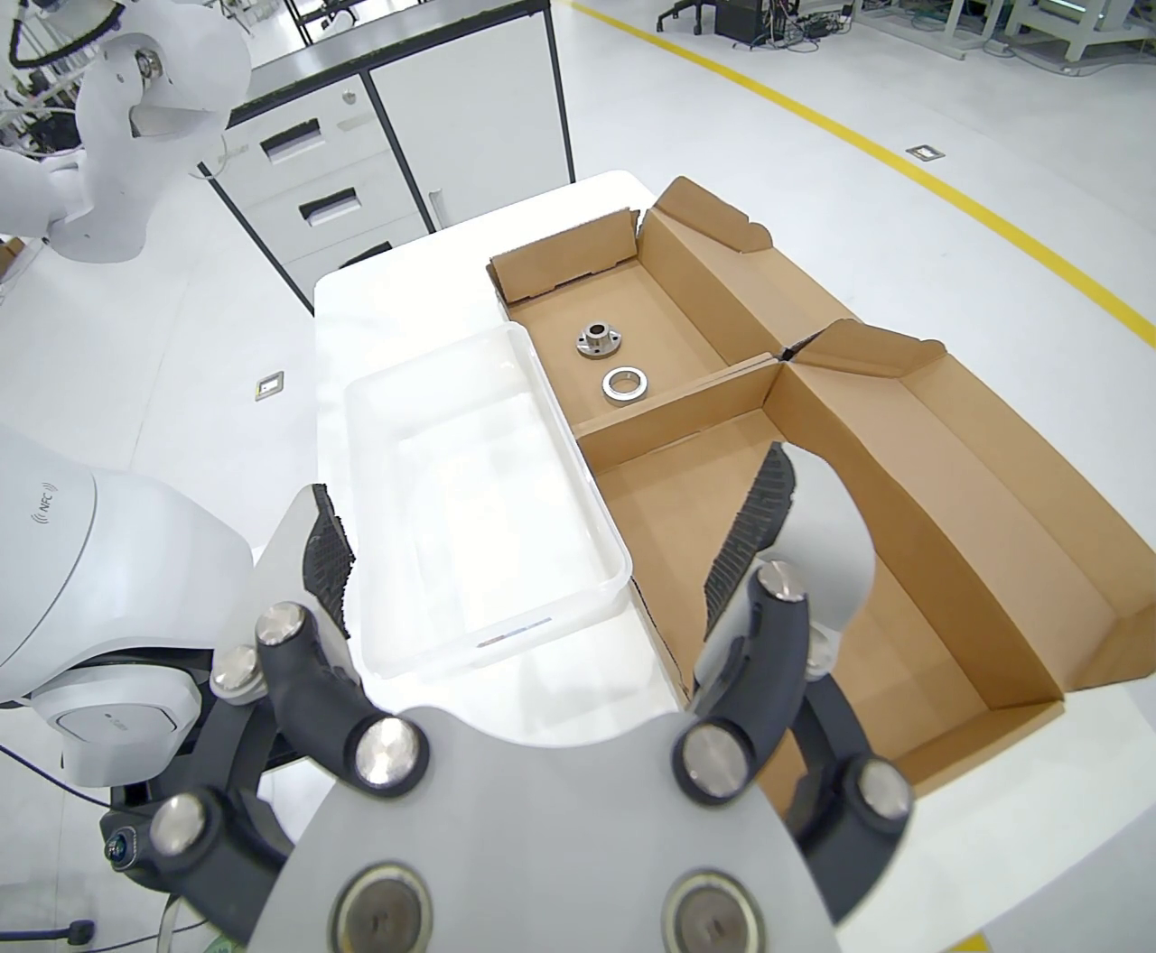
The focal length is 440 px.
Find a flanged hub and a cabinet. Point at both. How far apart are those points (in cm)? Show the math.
Flanged hub: pixel (597, 344), depth ≈ 53.0 cm
Cabinet: pixel (345, 198), depth ≈ 94.3 cm
Offset across the image ≈ 67.4 cm
Depth offset = 94.3 - 53.0 = 41.3 cm
Distance = √(offset across the image² + depth offset²) = √(67.4² + 41.3²) = 79.0 cm
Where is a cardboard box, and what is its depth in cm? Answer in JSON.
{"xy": [669, 431], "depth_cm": 43.2}
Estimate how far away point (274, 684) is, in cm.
7.0
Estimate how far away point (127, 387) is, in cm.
189.1
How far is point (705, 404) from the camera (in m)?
0.421
